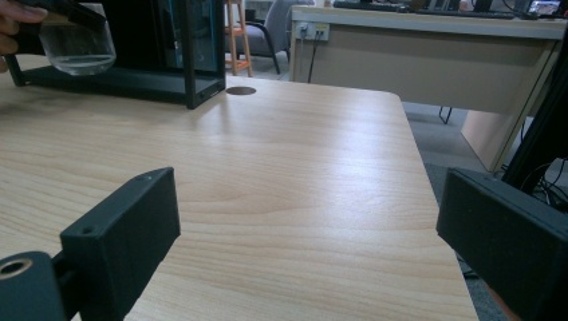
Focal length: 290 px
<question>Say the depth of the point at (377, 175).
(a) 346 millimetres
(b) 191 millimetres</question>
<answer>a</answer>
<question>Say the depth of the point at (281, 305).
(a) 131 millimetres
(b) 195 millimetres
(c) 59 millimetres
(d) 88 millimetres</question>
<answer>b</answer>
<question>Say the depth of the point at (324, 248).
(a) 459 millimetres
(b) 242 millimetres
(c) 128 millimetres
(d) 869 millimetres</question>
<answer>b</answer>
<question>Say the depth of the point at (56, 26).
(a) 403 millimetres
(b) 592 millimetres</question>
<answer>a</answer>
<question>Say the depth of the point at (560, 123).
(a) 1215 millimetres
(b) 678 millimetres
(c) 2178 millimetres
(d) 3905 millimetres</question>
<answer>a</answer>
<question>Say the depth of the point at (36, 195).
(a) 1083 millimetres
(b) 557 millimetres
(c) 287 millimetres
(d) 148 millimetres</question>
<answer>c</answer>
